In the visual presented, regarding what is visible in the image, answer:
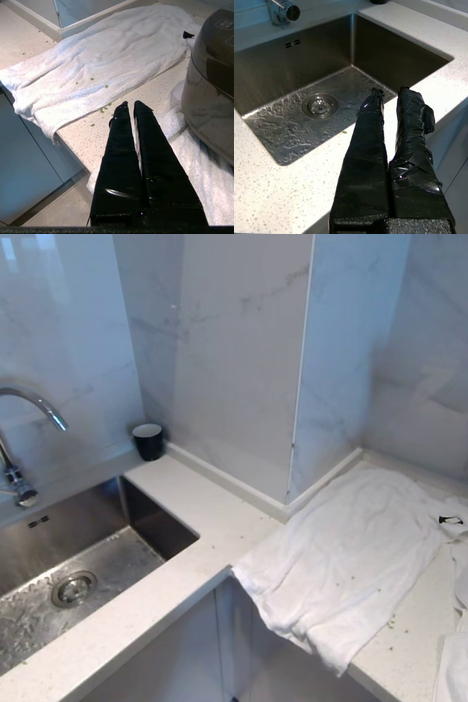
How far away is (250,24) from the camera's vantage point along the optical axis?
0.680 metres

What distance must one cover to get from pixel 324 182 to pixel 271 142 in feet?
1.244

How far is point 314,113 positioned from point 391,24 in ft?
1.217

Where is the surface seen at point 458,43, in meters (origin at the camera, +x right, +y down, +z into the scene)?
(0.302, -0.205, 0.638)

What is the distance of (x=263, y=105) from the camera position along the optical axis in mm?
744

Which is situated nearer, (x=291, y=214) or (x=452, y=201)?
(x=291, y=214)

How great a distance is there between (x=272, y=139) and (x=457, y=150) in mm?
577

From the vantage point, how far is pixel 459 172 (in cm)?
78.0

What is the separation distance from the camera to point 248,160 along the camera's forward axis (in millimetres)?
362

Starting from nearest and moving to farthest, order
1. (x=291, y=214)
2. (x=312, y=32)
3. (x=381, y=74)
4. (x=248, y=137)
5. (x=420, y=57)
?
1. (x=291, y=214)
2. (x=248, y=137)
3. (x=420, y=57)
4. (x=312, y=32)
5. (x=381, y=74)

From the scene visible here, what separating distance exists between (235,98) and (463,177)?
771mm

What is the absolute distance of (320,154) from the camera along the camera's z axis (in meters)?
0.370

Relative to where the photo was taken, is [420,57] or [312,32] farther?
[312,32]

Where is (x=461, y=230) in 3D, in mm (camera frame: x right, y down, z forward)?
(458, 471, 935)

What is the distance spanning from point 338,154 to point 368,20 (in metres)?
0.550

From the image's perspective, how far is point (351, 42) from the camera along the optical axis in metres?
0.852

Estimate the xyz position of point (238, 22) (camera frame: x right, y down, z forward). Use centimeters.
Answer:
(-31.4, -26.5, 66.0)

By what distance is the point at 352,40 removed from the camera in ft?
2.778

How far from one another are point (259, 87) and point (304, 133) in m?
0.193

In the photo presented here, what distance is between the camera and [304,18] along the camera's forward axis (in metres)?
0.737

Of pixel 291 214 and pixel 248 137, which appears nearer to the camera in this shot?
pixel 291 214

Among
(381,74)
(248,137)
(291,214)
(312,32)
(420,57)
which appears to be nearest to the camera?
(291,214)

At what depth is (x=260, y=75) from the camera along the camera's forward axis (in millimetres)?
684
